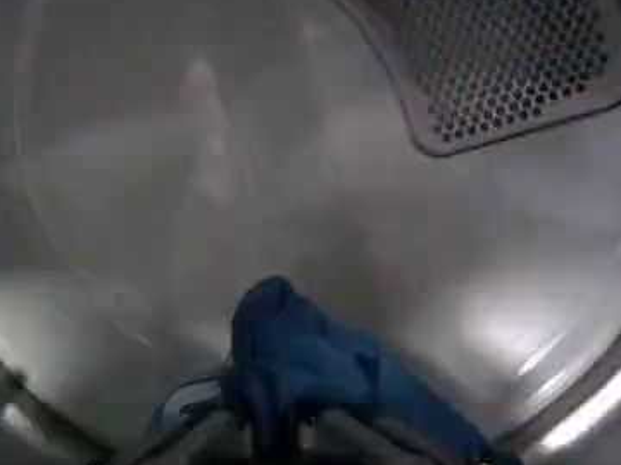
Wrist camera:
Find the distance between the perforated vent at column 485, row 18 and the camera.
42.9 cm.

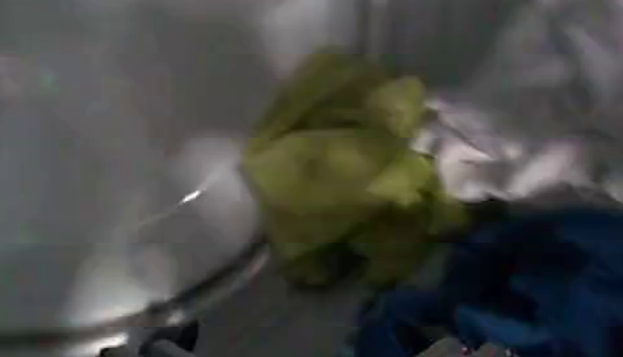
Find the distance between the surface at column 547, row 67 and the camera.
34.1 cm.

